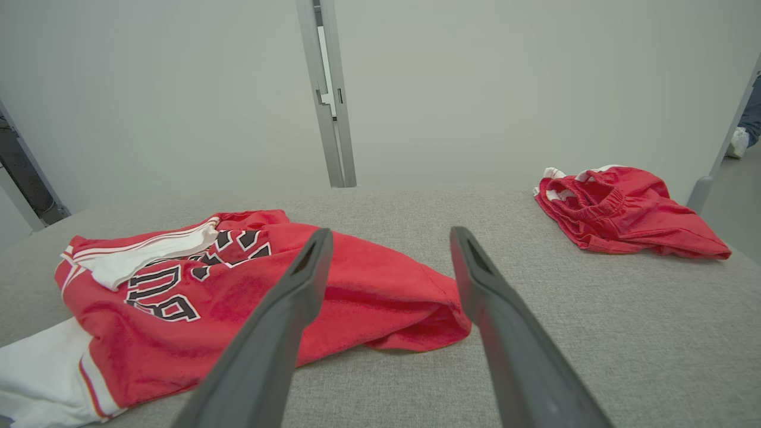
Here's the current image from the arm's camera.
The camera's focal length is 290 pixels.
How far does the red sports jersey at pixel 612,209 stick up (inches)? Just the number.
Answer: 2.1
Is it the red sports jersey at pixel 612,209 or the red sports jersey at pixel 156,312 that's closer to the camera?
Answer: red sports jersey at pixel 156,312
